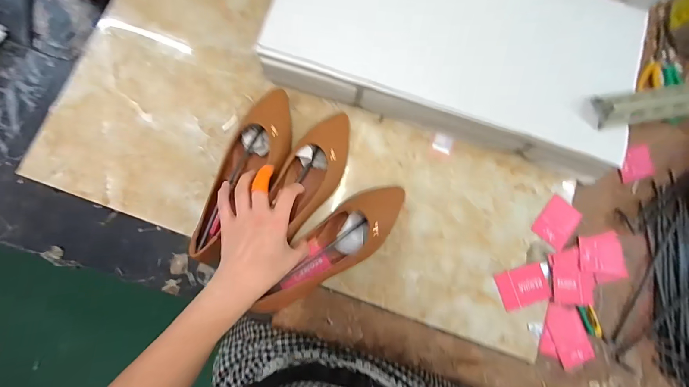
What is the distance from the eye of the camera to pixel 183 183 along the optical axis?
0.470 meters

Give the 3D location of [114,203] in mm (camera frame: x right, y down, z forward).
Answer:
(-338, 14, 459)

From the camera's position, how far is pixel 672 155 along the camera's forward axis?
1.767ft

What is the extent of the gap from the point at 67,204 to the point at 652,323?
905 mm

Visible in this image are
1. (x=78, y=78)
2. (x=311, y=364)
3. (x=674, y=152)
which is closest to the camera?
(x=311, y=364)

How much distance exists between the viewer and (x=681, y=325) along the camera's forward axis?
1.576 feet

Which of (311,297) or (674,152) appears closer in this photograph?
(311,297)

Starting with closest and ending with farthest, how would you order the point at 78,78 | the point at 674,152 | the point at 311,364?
the point at 311,364 → the point at 78,78 → the point at 674,152

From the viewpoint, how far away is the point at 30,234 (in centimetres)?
45.0

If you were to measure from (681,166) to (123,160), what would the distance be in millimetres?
911

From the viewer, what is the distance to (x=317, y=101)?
1.616 ft

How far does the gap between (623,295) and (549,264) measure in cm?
13.6

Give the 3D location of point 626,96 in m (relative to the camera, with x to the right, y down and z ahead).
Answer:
(0.385, -0.132, 0.427)

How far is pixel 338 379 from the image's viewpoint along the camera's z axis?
401 mm

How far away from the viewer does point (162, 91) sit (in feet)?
1.583

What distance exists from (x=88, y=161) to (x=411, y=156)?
482 millimetres

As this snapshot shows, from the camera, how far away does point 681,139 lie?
0.540 meters

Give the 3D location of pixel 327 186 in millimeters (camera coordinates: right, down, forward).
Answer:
(-25, -10, 454)

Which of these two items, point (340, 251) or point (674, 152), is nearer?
point (340, 251)

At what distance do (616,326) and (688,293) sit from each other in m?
0.131

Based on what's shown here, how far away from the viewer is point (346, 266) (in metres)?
0.441

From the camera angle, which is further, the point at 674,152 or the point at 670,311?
the point at 674,152

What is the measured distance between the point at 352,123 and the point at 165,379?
1.306ft
